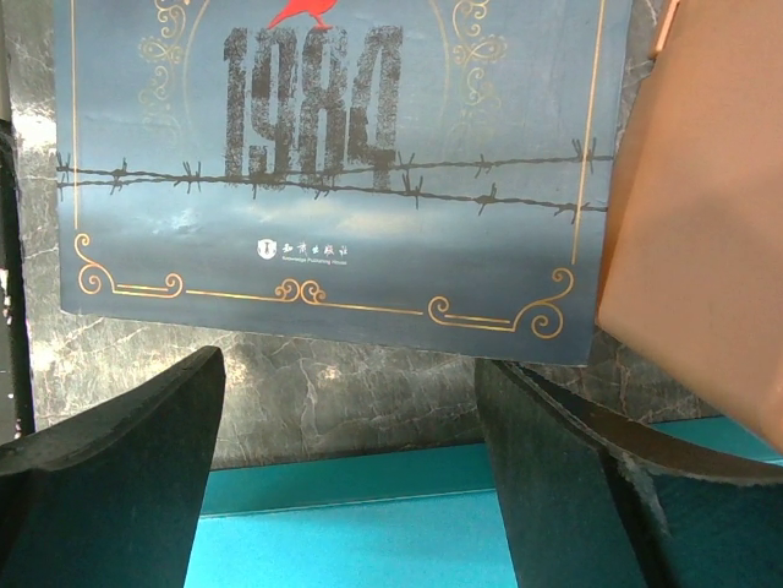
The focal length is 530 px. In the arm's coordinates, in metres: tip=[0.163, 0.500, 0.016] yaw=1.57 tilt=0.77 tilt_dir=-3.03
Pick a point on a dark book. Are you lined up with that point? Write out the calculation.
Dark book: at (337, 158)
Spot straight below the gripper: (352, 348)
Error right in the picture ≈ -0.001 m
Error up in the picture ≈ 0.052 m
Picture right, in the arm's axes = (cos(yaw), sin(yaw)) = (cos(1.57), sin(1.57)) = (0.001, 1.000)
Picture up, in the arm's axes = (-sin(yaw), cos(yaw)) = (-1.000, 0.001)
Move = error right × picture right + error up × picture up = -0.001 × (0.001, 1.000) + 0.052 × (-1.000, 0.001) = (-0.052, -0.001) m
Goal = tip + move = (0.163, 0.500) + (-0.052, -0.001) = (0.111, 0.499) m
Distance to move = √((-0.052)² + (-0.001)²) = 0.052 m
Lined up (within 0.02 m)? 0.052 ≥ 0.02, so no
